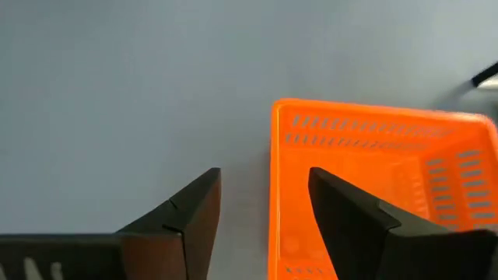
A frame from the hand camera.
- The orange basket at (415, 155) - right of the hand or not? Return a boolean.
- true
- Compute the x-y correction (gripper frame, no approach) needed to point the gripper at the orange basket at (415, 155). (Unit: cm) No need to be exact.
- right 13cm, then down 3cm
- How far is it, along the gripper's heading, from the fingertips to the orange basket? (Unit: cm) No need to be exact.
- roughly 10cm
